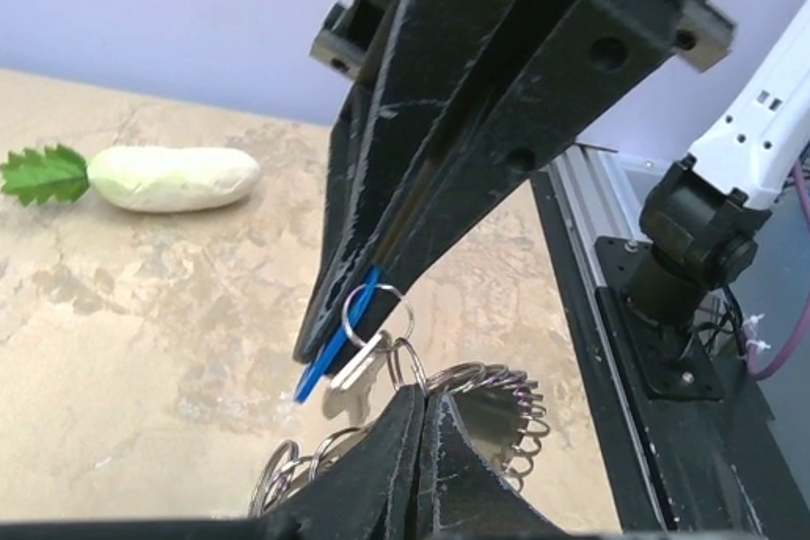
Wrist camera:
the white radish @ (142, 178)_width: 5.1 centimetres.
